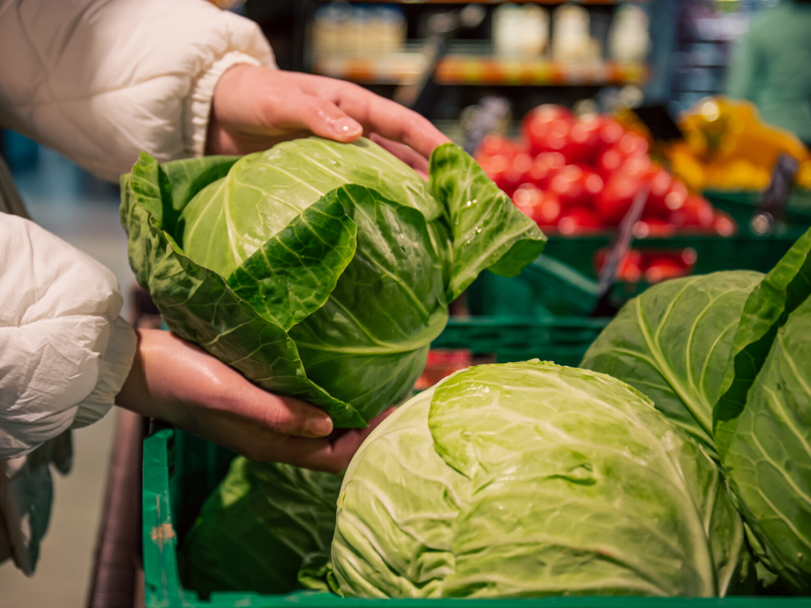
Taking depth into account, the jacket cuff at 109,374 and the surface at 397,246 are 217 millimeters apart.
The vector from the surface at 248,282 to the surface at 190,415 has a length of 114 millimeters.
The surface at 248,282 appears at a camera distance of 656 millimeters.
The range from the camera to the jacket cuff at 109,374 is 684 millimeters.
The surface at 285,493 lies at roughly 755 millimeters from the camera.
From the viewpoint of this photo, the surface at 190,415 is 701 millimeters away.
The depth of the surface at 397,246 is 691 millimeters.
